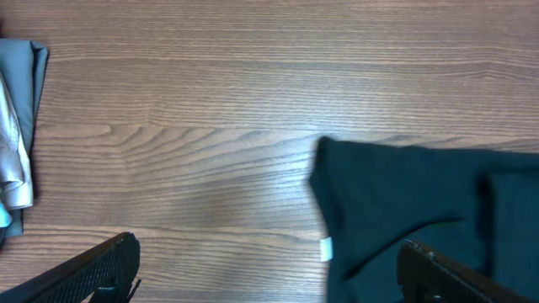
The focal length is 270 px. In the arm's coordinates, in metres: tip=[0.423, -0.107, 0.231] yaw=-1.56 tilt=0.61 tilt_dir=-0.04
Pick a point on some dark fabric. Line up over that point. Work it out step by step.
Dark fabric: pixel (450, 198)
Where the gripper would land: (262, 210)
Error right in the picture ≈ 0.227 m
Error up in the picture ≈ 0.016 m
Picture right, in the arm's axes = (cos(yaw), sin(yaw)) = (cos(-1.56), sin(-1.56)) = (0.011, -1.000)
Picture up, in the arm's axes = (-sin(yaw), cos(yaw)) = (1.000, 0.011)
Move = error right × picture right + error up × picture up = 0.227 × (0.011, -1.000) + 0.016 × (1.000, 0.011) = (0.018, -0.227) m
New position = tip + move = (0.423, -0.107) + (0.018, -0.227) = (0.441, -0.334) m
Length of the move = √(0.018² + (-0.227)²) = 0.228 m
Already lined up (within 0.02 m)? 0.228 ≥ 0.02, so no
